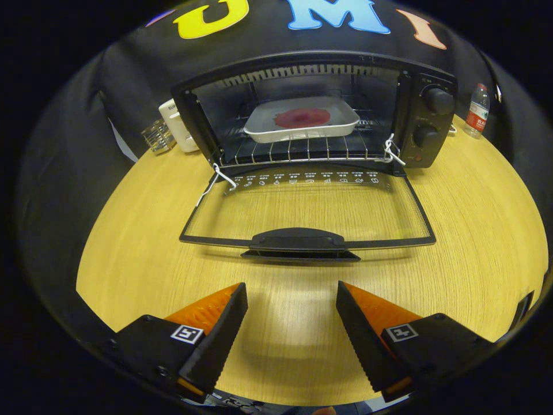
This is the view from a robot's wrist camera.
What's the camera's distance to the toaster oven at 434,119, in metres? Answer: 0.135 metres.
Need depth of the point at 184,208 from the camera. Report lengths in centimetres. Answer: 27.1 centimetres.
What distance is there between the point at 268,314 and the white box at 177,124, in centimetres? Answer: 39.1 centimetres.
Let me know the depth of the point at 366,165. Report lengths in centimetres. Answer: 20.0 centimetres.
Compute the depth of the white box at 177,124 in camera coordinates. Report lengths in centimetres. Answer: 30.6 centimetres.
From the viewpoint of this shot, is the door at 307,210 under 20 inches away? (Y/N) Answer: Y.
